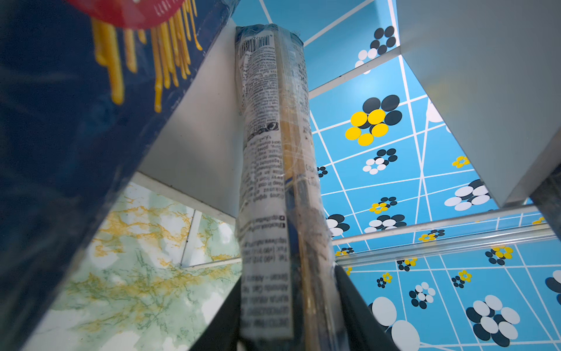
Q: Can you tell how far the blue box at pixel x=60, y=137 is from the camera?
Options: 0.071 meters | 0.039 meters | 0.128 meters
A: 0.039 meters
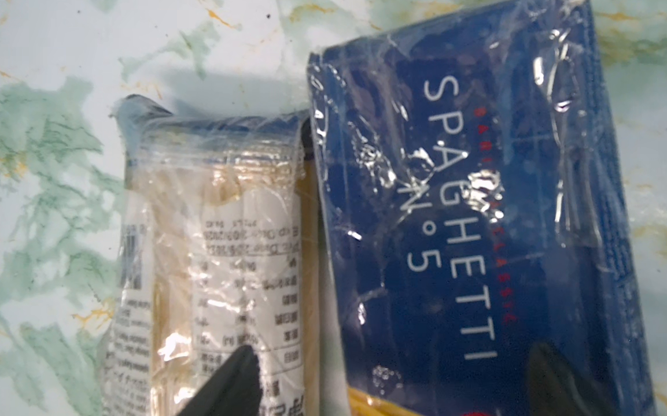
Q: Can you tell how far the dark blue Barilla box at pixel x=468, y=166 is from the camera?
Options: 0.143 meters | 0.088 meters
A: 0.088 meters
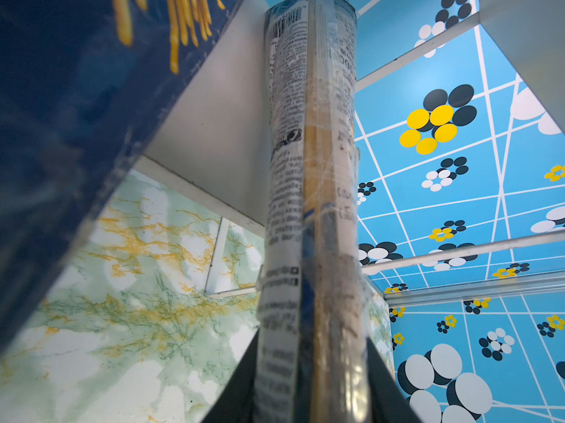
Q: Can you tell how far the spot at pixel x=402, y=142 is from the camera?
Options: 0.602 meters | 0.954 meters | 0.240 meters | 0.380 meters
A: 0.380 meters
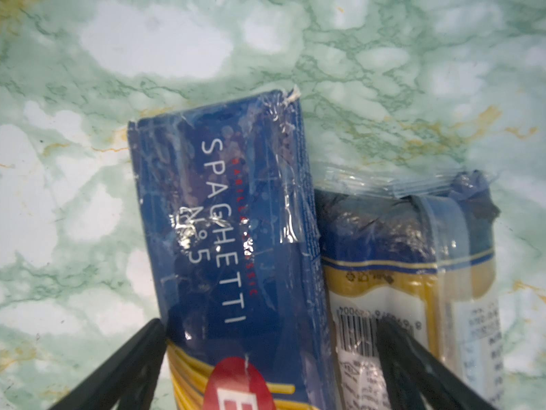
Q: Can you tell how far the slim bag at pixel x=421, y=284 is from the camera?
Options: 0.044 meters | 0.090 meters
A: 0.090 meters
